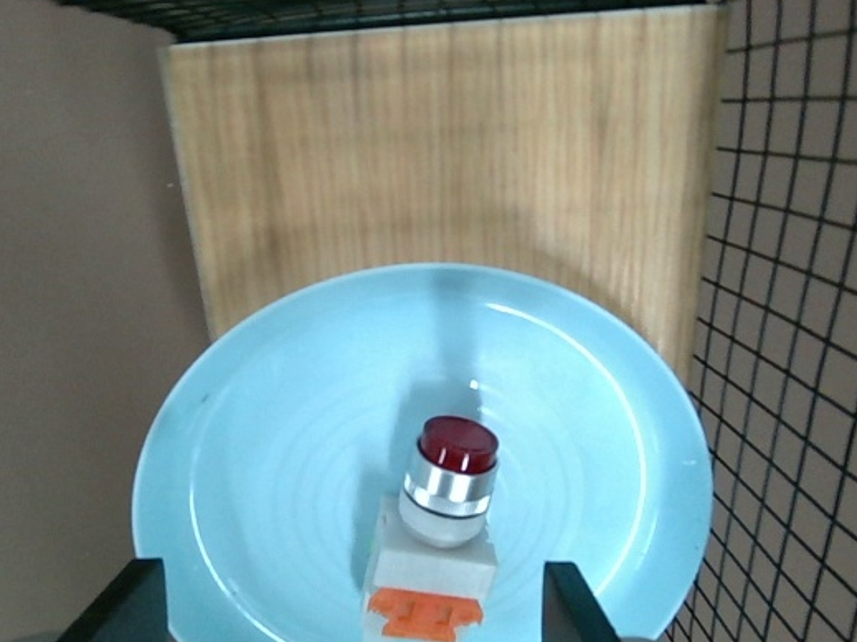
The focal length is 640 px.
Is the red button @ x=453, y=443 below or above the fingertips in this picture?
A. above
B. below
A
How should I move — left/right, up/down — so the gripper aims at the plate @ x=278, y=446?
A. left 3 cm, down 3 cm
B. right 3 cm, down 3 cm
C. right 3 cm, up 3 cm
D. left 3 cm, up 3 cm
D
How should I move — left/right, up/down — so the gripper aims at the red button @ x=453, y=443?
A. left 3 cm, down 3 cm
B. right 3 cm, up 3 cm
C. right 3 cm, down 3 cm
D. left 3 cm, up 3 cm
B
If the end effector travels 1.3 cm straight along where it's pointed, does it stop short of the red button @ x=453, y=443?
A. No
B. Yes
B
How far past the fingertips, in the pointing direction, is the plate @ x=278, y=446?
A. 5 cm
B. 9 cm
A
